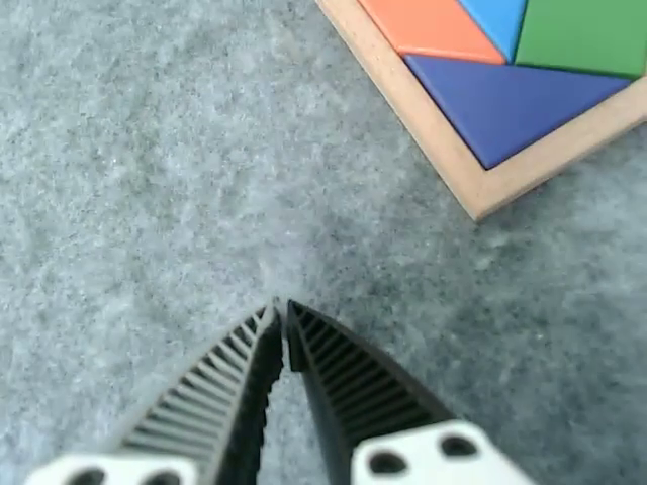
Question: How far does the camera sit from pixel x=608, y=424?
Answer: 0.128 m

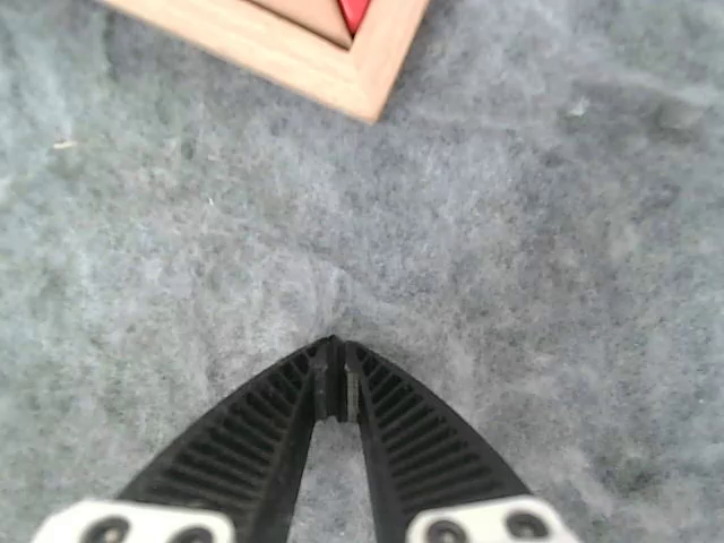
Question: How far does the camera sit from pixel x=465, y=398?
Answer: 0.125 m

